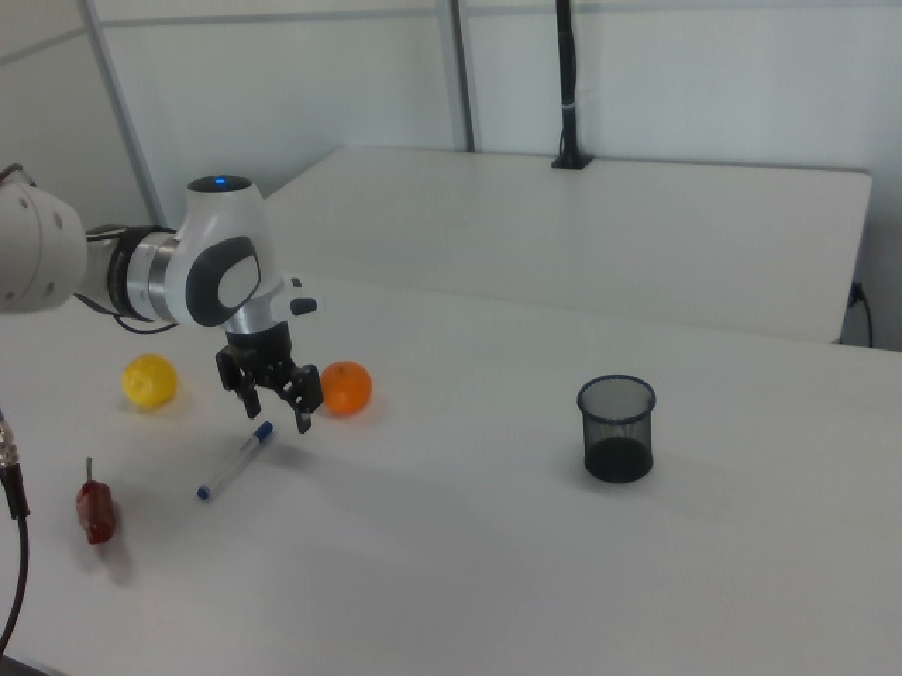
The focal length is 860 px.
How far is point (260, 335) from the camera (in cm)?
102.7
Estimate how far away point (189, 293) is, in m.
0.88
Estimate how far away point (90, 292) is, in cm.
90.1
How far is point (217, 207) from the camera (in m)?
0.92
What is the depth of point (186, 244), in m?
0.89
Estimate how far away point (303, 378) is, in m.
1.06
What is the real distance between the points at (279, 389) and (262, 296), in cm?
14.1
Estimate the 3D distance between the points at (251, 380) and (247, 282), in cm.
20.8
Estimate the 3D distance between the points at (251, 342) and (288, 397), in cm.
9.6
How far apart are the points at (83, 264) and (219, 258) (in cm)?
19.5
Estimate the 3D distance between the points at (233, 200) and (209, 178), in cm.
5.6
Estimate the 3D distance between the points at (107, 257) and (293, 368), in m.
0.27
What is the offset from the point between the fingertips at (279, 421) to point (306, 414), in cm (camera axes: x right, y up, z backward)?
4.2, 1.3, 3.5
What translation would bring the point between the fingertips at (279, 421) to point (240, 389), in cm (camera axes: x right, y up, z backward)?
-4.8, 4.5, 2.2
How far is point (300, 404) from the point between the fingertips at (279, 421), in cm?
7.0
